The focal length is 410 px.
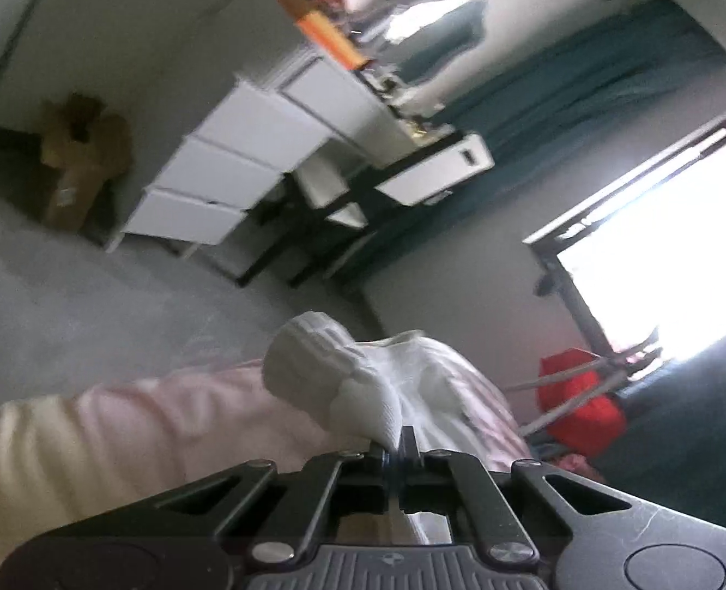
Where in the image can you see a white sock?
(336, 371)

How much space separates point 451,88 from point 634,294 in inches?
49.99

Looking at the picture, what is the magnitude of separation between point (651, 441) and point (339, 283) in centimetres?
164.3

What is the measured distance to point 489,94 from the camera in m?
1.687

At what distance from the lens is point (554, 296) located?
164.7 centimetres

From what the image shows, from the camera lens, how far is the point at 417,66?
1.407 meters

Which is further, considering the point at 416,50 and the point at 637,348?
the point at 416,50

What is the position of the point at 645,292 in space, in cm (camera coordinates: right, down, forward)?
(128.7, -4.3, 153.8)

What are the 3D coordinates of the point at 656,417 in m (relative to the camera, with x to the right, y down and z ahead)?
(1.212, 0.484, 1.298)

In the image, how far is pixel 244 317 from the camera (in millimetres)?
1315

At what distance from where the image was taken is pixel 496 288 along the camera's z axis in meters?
1.762

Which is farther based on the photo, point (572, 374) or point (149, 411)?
point (572, 374)

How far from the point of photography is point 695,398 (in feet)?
4.013

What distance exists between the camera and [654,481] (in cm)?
126.3

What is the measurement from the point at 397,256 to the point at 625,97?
136.9cm

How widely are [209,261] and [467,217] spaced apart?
1.167m

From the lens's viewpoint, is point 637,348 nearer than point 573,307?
Yes

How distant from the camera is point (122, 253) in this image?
101.7 centimetres
